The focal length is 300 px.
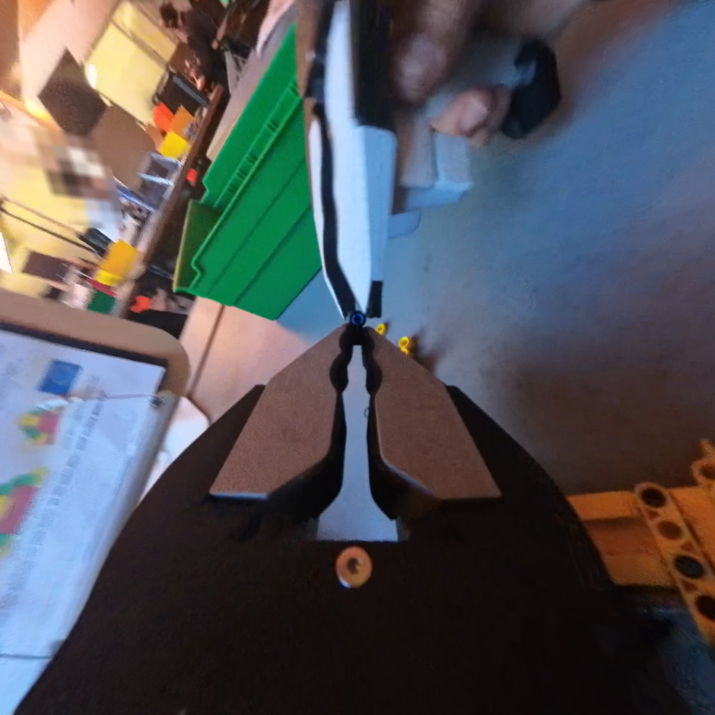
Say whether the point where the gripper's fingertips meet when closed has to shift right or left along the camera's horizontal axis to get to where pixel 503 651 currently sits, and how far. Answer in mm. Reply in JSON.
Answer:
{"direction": "right", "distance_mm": 20}

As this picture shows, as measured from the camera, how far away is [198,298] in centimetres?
60.1

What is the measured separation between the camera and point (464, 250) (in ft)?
0.642

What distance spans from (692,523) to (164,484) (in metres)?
0.138

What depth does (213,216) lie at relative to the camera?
0.408 metres

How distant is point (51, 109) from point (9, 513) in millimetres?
1731

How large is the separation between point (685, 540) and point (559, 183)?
0.170 metres

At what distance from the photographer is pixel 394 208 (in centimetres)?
12.1

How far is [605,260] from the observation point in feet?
0.454

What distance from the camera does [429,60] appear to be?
105 mm

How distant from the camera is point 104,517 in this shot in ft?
0.853

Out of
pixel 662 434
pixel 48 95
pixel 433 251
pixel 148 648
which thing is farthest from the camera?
pixel 48 95

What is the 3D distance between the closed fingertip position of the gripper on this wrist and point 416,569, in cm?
11.5

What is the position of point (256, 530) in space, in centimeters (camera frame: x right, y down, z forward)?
(-2.0, 3.4, 5.9)

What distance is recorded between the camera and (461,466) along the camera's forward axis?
7.1cm

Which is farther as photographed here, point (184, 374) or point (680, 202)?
point (184, 374)

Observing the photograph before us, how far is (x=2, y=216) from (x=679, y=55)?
6.708m

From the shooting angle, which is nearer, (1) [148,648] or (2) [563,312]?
(1) [148,648]

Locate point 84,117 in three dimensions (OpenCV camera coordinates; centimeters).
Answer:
(-120.5, -105.9, 132.3)

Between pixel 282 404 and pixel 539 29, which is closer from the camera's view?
pixel 282 404

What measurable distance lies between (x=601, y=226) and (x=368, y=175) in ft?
0.396

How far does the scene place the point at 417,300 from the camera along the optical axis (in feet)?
0.685

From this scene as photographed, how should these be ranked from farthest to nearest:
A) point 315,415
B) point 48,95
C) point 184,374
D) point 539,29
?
point 48,95
point 184,374
point 539,29
point 315,415

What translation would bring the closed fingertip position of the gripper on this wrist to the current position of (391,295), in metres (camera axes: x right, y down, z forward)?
(0.026, -0.032, 0.076)

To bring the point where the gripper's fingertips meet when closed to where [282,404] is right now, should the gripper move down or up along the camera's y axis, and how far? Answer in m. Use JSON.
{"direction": "down", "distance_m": 0.029}

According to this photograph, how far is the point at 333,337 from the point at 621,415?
0.117 m

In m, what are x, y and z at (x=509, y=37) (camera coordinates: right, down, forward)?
(0.070, -0.147, 0.138)
